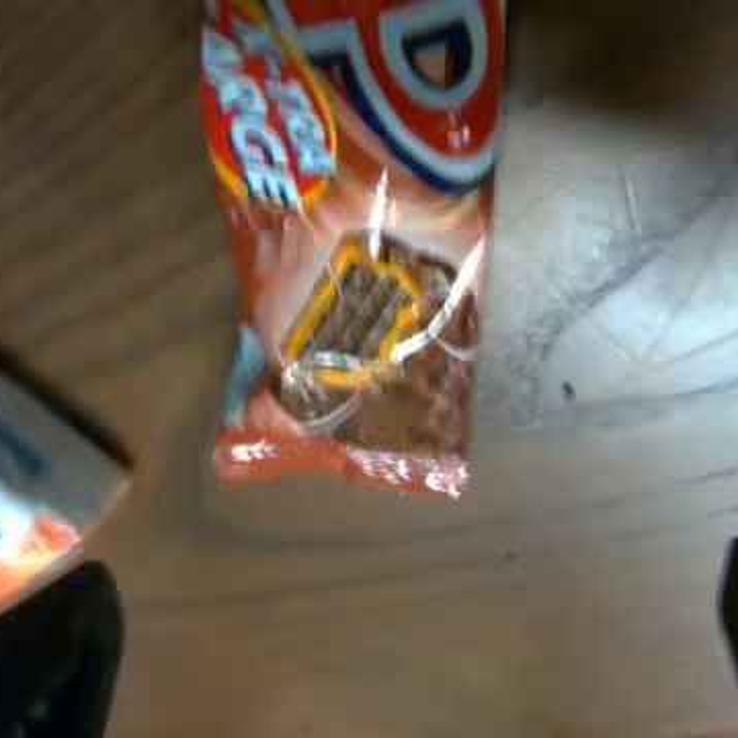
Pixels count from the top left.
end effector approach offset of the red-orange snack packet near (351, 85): 0.025 meters
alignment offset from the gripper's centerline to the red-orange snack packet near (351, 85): 0.007 meters left / 0.068 meters up
